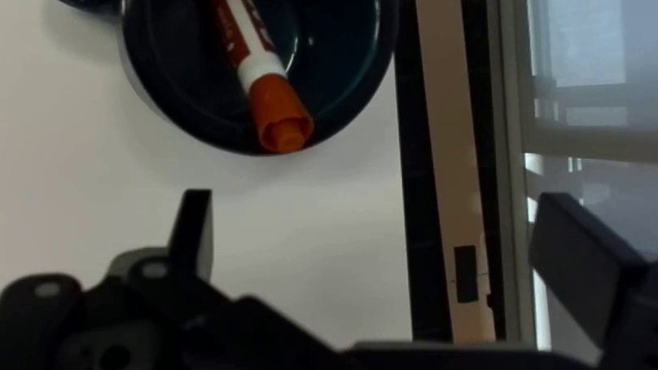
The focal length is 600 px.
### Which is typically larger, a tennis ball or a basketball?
A basketball.

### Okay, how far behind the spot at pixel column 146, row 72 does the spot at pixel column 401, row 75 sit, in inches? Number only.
37.5

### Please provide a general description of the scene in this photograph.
The photograph looks down on a white surface, with a dark, rounded container near the top holding an orange and white marker. Black gripper parts are visible along the lower portion and at the right. Beyond the edge of the white surface are a tan strip with dark borders and a pale framed area.

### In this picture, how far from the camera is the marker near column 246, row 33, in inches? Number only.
8.9

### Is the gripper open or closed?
The gripper is open.

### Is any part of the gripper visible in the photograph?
Yes, it is.

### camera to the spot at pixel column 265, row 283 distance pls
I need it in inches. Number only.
12.3

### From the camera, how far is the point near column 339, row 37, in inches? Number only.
10.2

